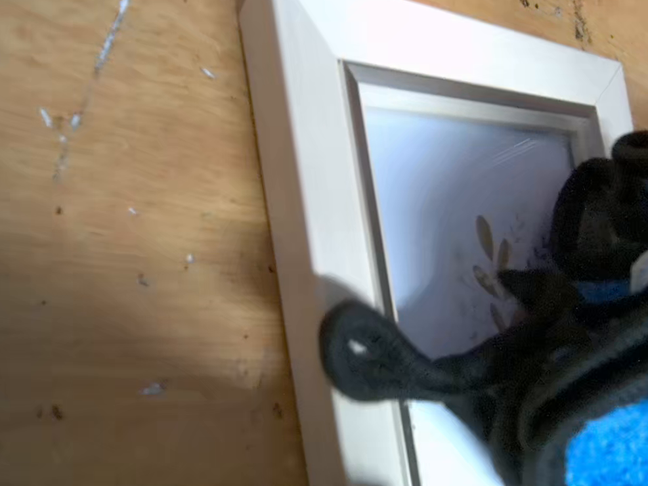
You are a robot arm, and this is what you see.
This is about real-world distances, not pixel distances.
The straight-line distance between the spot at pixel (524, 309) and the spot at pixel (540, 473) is 5 cm.
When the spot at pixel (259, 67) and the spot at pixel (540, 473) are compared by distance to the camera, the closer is the spot at pixel (540, 473).
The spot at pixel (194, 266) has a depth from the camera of 10 cm.
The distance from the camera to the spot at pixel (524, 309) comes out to 12 cm.
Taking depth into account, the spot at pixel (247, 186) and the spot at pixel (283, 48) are 3 cm apart.
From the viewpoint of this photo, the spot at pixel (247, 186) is 11 cm away.
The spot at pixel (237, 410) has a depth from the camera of 10 cm.
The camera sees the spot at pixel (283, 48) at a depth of 10 cm.
